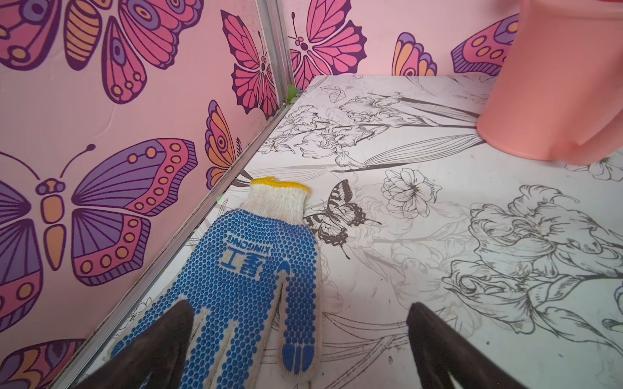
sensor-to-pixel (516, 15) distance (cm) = 28
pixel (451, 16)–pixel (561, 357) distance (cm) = 38
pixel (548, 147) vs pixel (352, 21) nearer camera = pixel (548, 147)
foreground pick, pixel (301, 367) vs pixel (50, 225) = pixel (301, 367)
